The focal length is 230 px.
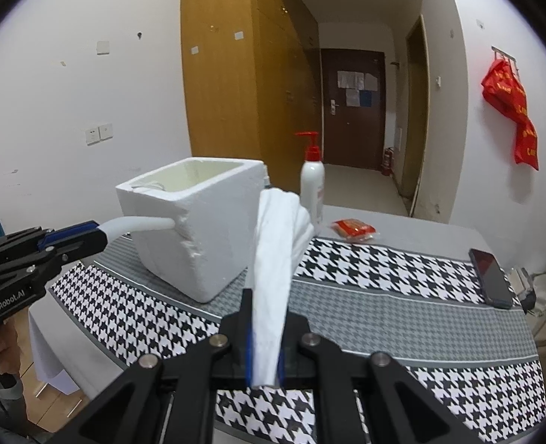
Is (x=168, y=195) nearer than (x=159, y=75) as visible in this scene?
Yes

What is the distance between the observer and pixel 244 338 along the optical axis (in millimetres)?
76

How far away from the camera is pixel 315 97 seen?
2.947m

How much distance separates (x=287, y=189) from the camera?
2189 millimetres

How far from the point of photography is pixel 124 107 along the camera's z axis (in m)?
1.012

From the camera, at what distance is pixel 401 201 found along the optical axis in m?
2.459

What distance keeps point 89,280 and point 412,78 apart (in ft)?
9.939

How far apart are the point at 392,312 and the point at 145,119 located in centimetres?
153.9

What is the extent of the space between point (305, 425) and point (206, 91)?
1.743 m

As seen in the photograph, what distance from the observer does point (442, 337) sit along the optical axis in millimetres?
216

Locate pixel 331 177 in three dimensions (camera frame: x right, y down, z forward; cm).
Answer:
(83.2, -63.1, 316.5)

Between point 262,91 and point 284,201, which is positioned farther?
point 262,91

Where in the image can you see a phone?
(491, 277)

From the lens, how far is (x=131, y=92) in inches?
40.19

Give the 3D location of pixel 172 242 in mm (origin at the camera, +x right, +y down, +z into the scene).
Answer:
(-124, 24, 263)

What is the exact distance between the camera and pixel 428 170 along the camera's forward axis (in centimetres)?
155.6

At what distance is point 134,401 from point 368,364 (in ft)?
0.251

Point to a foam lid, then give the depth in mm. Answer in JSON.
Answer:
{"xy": [275, 266], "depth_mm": 102}

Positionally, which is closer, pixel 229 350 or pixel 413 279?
pixel 229 350
